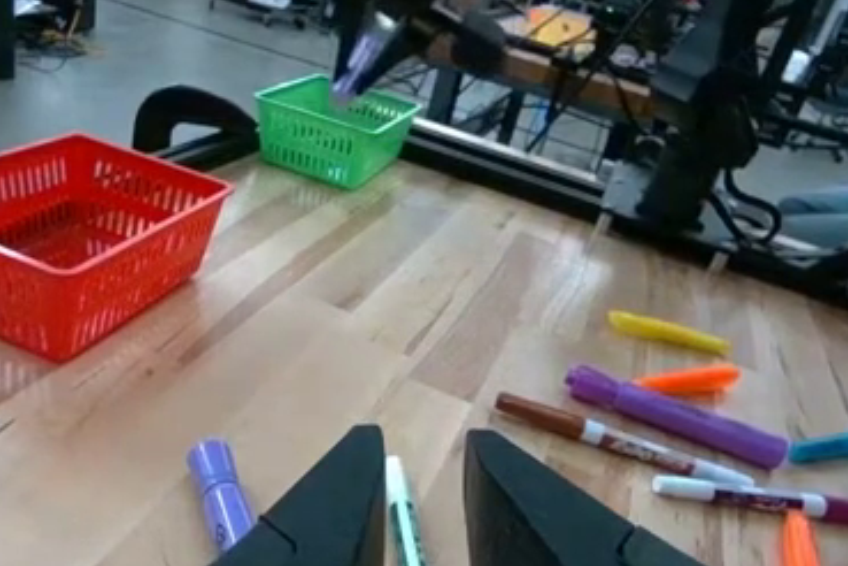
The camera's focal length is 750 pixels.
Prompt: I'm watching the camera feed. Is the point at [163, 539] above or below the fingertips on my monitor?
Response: below

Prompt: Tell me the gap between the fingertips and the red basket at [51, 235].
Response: 401 millimeters

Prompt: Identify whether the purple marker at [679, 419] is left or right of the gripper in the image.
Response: right

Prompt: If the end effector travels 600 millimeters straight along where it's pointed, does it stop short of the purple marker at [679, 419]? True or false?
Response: false

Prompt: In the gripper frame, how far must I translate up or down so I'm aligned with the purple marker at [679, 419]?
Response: 129 millimeters down

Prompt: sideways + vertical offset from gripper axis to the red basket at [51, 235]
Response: 203 millimeters left; 39 millimeters down

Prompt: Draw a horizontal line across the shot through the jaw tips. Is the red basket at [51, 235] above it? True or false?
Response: true

